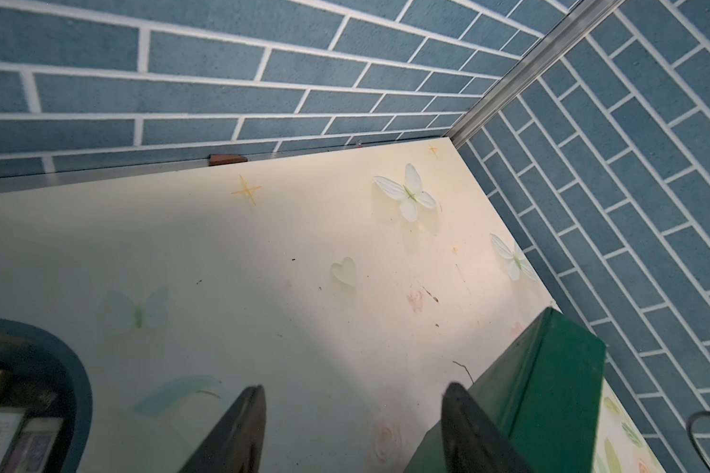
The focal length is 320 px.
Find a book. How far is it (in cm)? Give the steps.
Position in the image: (37, 436)
Opposite edges: (17, 439), (49, 453)
Span in the image = sqrt((49 - 17)^2 + (453 - 439)^2) = 35 px
Physical span ≈ 1.9 cm
Distance from the camera = focal length * physical span / span in the image = 320 * 1.9 / 35 = 17.4 cm
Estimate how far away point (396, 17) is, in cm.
30.2
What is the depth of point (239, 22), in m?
0.230
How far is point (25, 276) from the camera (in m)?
0.219
